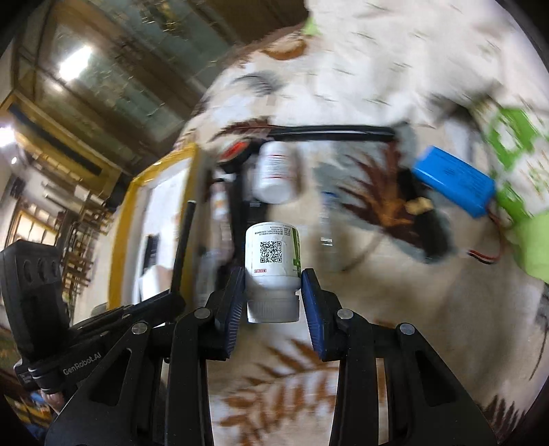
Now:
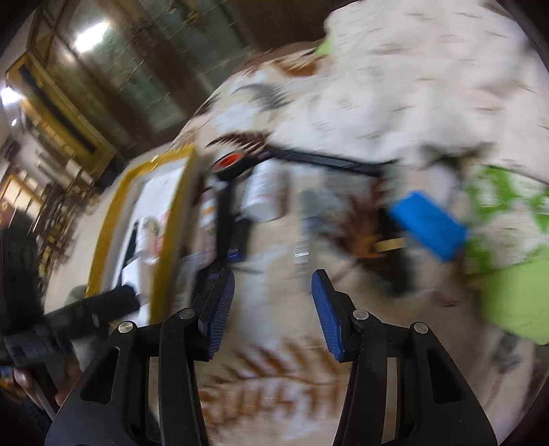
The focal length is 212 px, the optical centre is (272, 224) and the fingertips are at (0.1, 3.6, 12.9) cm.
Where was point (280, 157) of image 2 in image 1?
[286, 137]
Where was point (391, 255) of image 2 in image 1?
[419, 220]
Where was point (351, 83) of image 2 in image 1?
[344, 51]
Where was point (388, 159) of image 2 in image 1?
[398, 120]
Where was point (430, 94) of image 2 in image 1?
[426, 47]
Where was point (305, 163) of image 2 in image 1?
[312, 139]
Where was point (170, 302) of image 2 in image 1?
[193, 304]
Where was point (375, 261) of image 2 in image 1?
[403, 229]
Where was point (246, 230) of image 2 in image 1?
[262, 216]
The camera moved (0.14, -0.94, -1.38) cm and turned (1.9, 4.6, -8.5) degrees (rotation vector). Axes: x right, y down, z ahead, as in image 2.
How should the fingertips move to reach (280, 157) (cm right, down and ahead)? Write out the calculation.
In image 1: (286, 137)
Lens distortion: too large to triangulate
Estimated depth ≈ 24.6 cm
Right of the camera ≈ 1.0 cm
Down from the camera ≈ -8.0 cm
From the fingertips = (right, down, depth) - fingertips = (1.0, -8.0, 24.6) - (0.1, 3.6, 12.9) = (0.9, -11.6, 11.7) cm
Would the fingertips close on that exact spot? no
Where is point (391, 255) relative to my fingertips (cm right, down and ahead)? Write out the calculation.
In image 1: (419, 220)
Lens distortion: too large to triangulate
Estimated depth ≈ 14.9 cm
Right of the camera ≈ 9.5 cm
Down from the camera ≈ 2.5 cm
From the fingertips = (right, down, depth) - fingertips = (9.5, 2.5, 14.9) - (0.1, 3.6, 12.9) = (9.4, -1.1, 2.0) cm
Would the fingertips close on that exact spot? no
